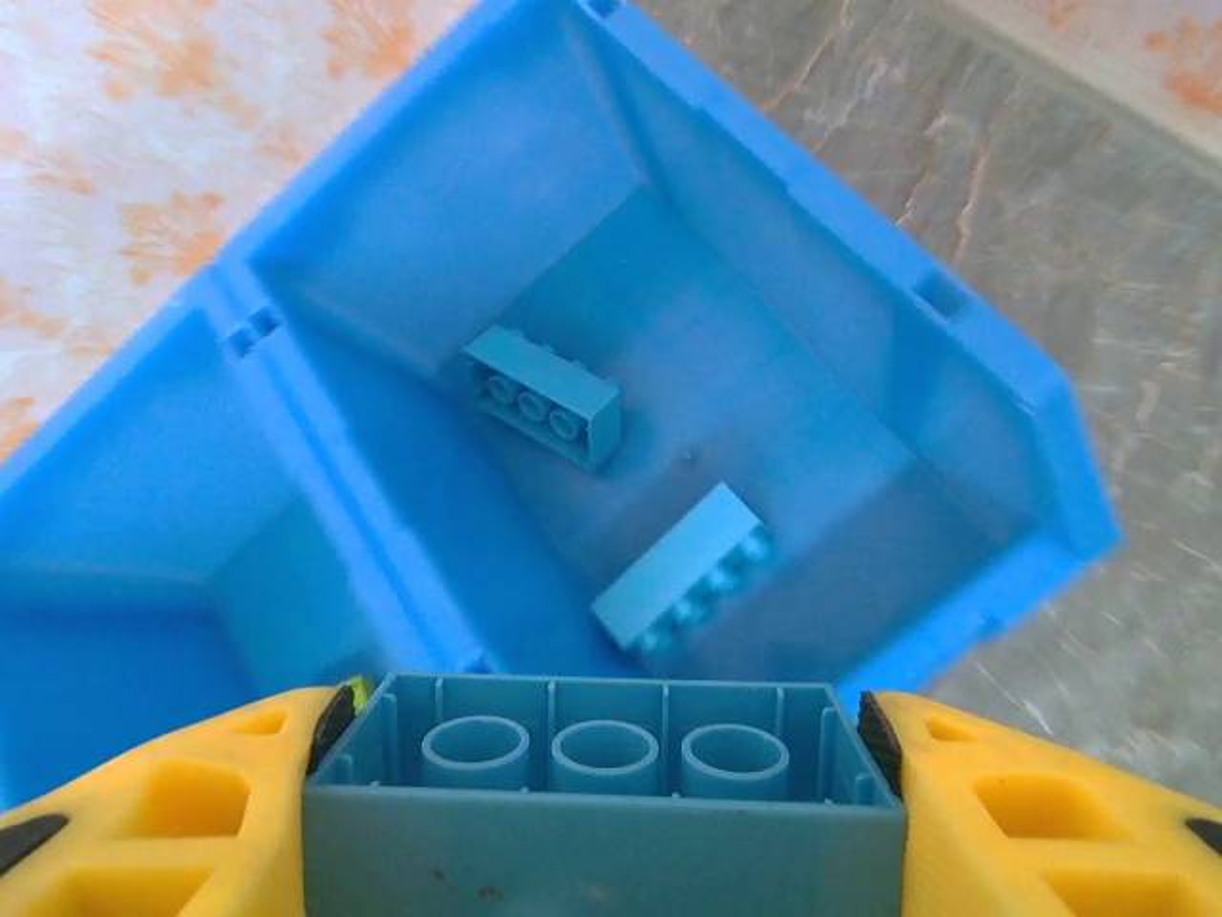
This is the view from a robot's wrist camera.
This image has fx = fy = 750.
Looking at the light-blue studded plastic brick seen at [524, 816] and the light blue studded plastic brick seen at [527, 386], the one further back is the light blue studded plastic brick.
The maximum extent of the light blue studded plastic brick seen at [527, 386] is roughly 7.1 cm.
